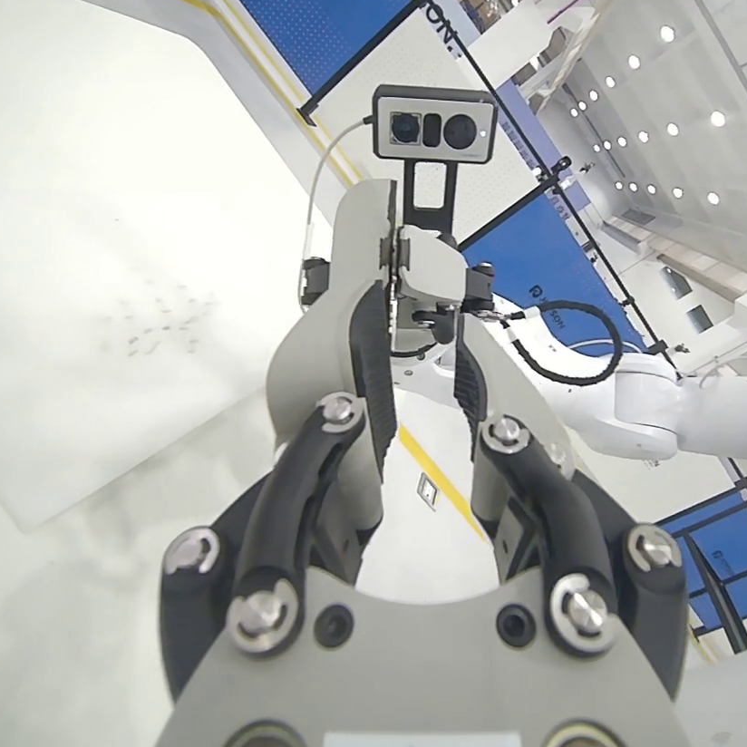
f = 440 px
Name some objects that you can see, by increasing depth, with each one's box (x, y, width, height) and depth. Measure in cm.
- white partition panel: [316, 14, 219, 224]; 280.4 cm
- blue partition panel: [464, 196, 179, 159]; 327.1 cm

